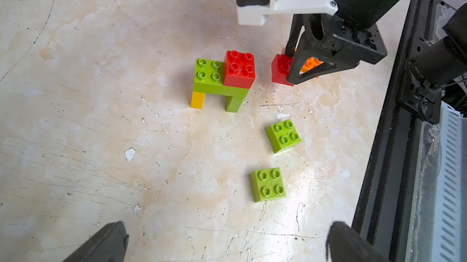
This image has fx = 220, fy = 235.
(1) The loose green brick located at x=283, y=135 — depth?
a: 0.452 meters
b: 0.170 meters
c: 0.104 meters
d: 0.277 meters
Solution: d
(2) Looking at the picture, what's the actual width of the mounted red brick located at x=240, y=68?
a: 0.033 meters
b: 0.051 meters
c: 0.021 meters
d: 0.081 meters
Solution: a
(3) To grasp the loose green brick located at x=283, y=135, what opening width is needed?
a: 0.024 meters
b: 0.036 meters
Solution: b
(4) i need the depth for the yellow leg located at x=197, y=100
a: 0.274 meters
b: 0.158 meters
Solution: a
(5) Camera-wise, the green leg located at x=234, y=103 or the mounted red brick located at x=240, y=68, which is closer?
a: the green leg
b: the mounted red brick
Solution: b
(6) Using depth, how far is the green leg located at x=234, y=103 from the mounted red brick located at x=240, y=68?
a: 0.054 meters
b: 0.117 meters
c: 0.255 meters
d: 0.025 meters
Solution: a
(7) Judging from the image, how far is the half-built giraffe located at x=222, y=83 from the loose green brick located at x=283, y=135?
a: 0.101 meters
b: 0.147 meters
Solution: a
